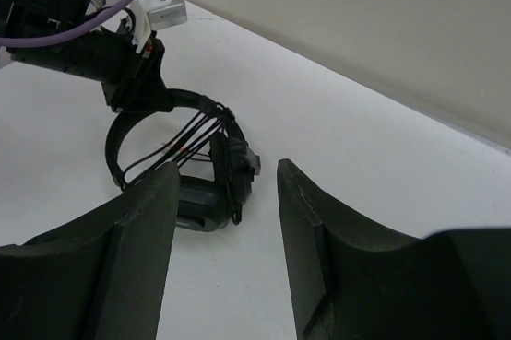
Sideways move to line up with the headphones, please. In millimeters, please. 29 left
Distance of the headphones from the lens? In millimeters, please. Number only. 395
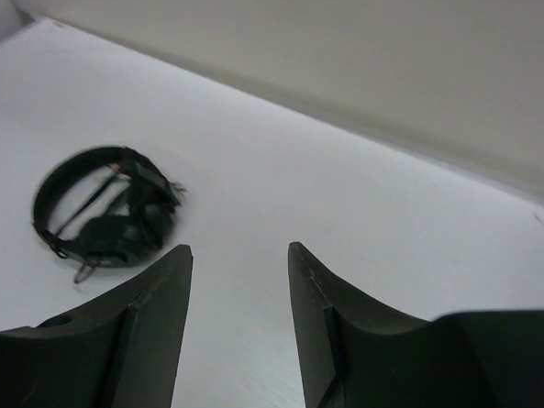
Sideways move to line up with the headphones, please. In millimeters, please. 149 left
Distance of the headphones from the lens? In millimeters, please. Number only. 402
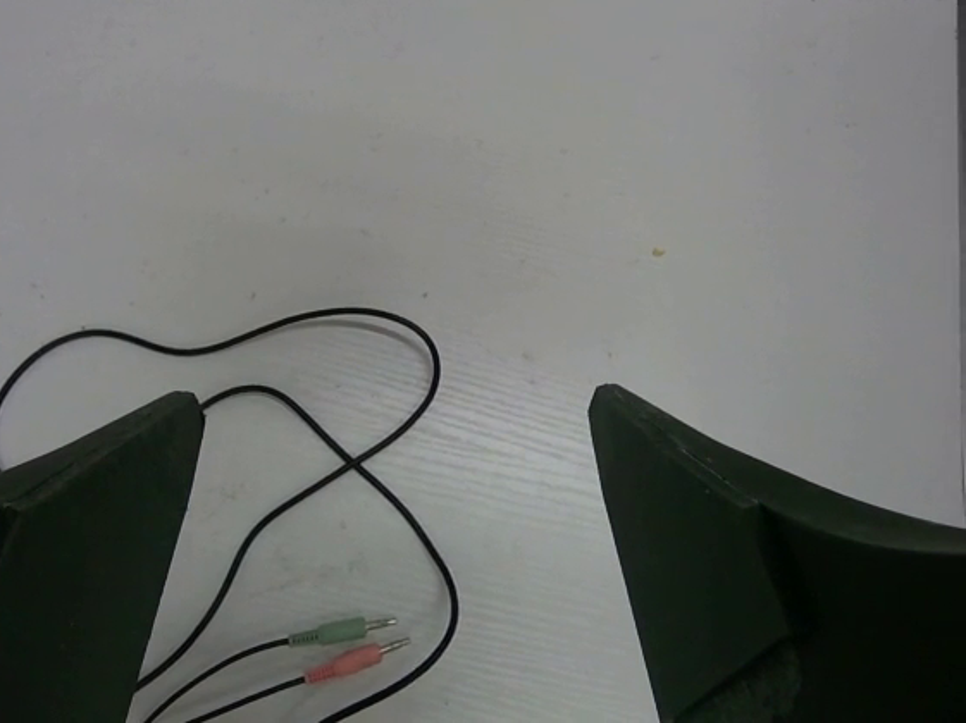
Sideways move to line up with the red plug, please. In millimeters, please. 18 left
Distance of the red plug from the lens? In millimeters, please. Number only. 294
